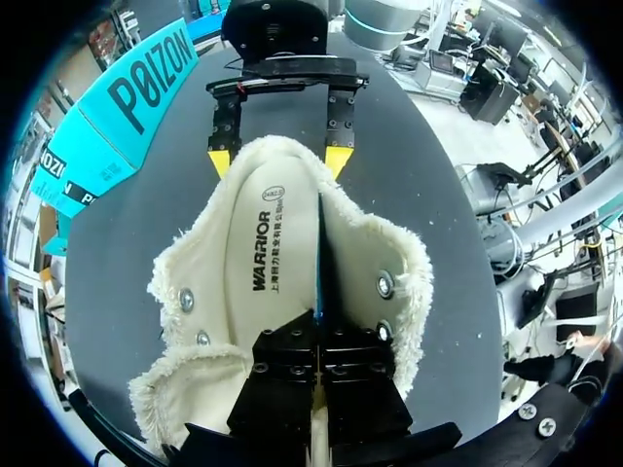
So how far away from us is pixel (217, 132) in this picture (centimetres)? Pixel (217, 132) sits about 13.4 cm away.
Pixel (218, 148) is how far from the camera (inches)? Somewhere near 5.4 in.
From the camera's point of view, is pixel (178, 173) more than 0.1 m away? yep
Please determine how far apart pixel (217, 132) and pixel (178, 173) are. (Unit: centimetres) About 8.8 cm, straight-line.
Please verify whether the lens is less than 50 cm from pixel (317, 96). yep
